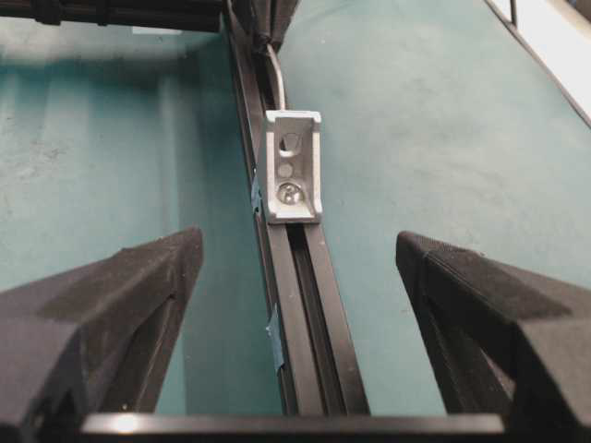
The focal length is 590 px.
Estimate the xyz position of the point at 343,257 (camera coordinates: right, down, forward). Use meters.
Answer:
(0.023, 0.016, 0.239)

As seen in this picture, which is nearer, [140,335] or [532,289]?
[532,289]

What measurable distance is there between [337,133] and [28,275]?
0.531ft

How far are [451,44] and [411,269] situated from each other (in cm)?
28.0

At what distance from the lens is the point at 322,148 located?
0.947ft

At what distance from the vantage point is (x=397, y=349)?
0.693ft

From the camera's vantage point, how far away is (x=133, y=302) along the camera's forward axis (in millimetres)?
114

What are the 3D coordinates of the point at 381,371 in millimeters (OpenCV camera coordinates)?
(33, 53, 204)

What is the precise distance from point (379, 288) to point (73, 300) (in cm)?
14.6

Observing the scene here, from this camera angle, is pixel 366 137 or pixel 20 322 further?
pixel 366 137

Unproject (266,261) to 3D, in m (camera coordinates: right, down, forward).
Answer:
(-0.007, 0.015, 0.197)

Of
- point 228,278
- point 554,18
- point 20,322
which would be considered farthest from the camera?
point 554,18

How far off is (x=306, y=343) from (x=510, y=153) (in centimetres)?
19.4

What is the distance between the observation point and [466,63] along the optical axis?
1.220 ft

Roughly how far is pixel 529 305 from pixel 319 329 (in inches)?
3.22

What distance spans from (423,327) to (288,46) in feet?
0.82

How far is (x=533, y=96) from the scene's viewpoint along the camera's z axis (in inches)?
13.95

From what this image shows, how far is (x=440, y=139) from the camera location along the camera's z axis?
1.011 ft

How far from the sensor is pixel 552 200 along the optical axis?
0.933 feet

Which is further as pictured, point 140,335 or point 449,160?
point 449,160

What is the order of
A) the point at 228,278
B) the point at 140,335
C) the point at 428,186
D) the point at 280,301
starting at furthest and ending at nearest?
1. the point at 428,186
2. the point at 228,278
3. the point at 280,301
4. the point at 140,335

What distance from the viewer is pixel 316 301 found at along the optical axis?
0.18m

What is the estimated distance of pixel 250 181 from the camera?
232mm
